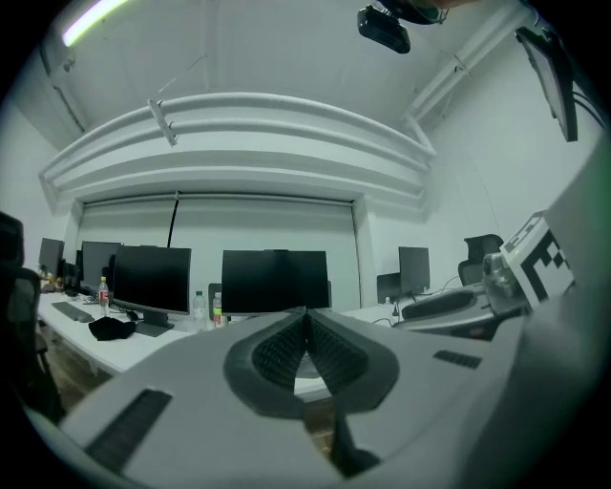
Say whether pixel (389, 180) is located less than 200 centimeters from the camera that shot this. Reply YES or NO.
YES
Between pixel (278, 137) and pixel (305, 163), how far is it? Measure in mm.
Somewhere around 343 millimeters.
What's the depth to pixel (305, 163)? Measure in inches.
The camera is 46.7 inches from pixel (305, 163).
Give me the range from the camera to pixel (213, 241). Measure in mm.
1066 millimeters from the camera.
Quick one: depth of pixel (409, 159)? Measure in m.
The depth is 1.114 meters.
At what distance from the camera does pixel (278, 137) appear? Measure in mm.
I'd say 1081 millimeters.
